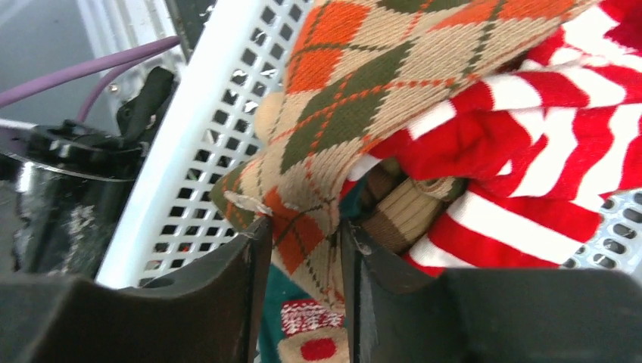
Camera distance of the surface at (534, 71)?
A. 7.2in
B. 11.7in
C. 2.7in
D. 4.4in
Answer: D.
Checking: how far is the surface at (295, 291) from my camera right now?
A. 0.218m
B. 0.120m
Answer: A.
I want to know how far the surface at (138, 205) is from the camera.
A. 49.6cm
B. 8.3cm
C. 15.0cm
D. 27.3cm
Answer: C.
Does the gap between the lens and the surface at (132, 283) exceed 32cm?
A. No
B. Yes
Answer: A.
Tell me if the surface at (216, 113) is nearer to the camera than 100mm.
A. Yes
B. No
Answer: B.
